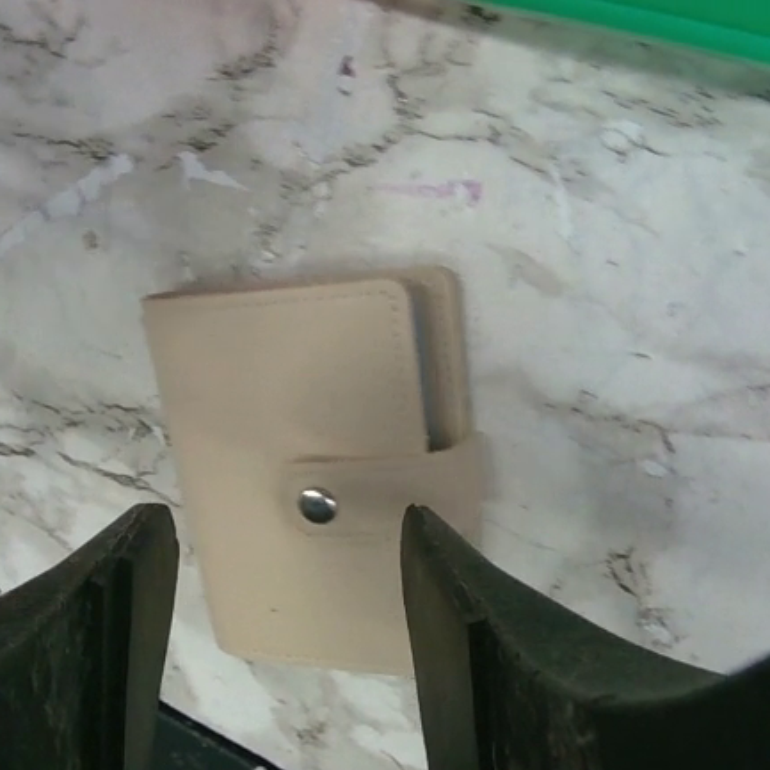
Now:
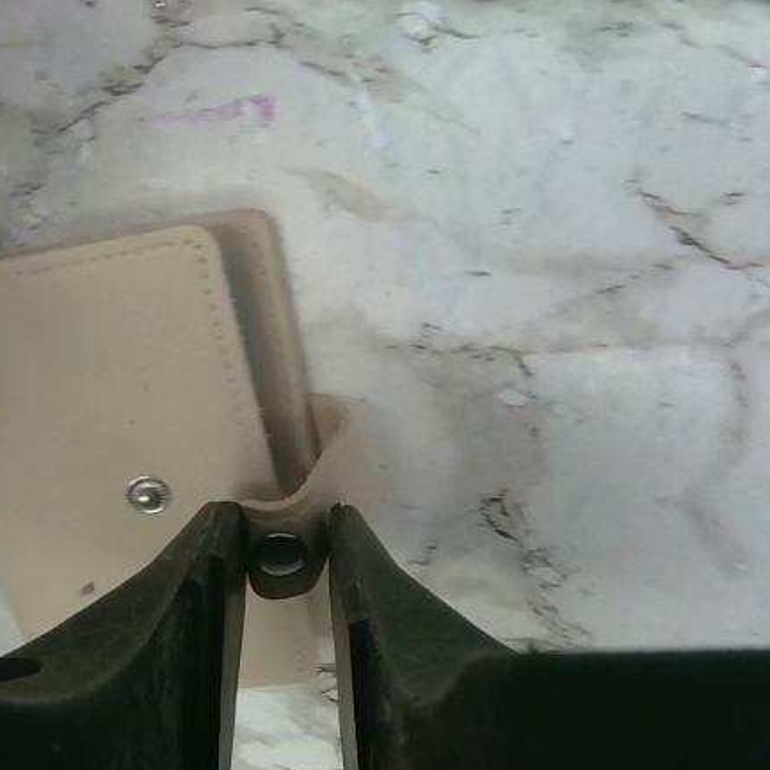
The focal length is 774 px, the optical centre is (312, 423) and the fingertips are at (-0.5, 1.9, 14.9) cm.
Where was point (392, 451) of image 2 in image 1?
[534, 495]
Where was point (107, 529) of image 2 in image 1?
[282, 526]
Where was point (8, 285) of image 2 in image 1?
[237, 312]
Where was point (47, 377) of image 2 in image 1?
[259, 384]
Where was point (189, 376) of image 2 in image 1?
[373, 402]
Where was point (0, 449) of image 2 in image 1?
[208, 440]
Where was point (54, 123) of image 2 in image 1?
[299, 182]
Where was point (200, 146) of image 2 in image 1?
[414, 215]
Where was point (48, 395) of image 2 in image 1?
[257, 398]
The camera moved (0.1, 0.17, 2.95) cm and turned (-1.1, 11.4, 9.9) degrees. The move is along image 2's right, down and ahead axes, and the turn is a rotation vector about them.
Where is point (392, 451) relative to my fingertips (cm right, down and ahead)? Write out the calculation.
Match in image 1: (534, 495)
Lens distortion: small, but the point shifts too little to triangulate reliably
Depth by eye ≈ 17.0 cm
Right of the camera = (x − centre x) × depth ÷ focal length = (392 − 312) × 17.0 ÷ 774 = 1.8 cm
Down from the camera = (y − centre y) × depth ÷ focal length = (451 − 423) × 17.0 ÷ 774 = 0.6 cm
Offset = (right, down, depth) − fingertips = (1.8, 0.6, 17.0) − (-0.5, 1.9, 14.9) = (2.3, -1.3, 2.1) cm
Between the fingers? no
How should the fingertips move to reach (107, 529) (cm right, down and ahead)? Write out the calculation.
Match in image 1: (282, 526)
Lens distortion: small
Corrected for the turn = (282, 526) rotated by (1.1, -11.4, -9.9) degrees = (143, 531)
Disparity in x = 143 − 107 = 36 px
Pixels from centre = 143 − 312 = -169 px
Depth = (focal length × move right − pixels from centre × move ahead) ÷ disparity = (774 × 0.1 − (-169) × 2.95) ÷ 36 = (77.4 − (-498.55)) ÷ 36 = 575.95 ÷ 36 = 16.0 cm
Right of the camera = (x − centre x) × depth ÷ focal length = (107 − 312) × 16.0 ÷ 774 = -4.2 cm
Down from the camera = (y − centre y) × depth ÷ focal length = (529 − 423) × 16.0 ÷ 774 = 2.2 cm
Offset = (right, down, depth) − fingertips = (-4.2, 2.2, 16.0) − (-0.5, 1.9, 14.9) = (-3.7, 0.3, 1.1) cm
Between the fingers? maybe
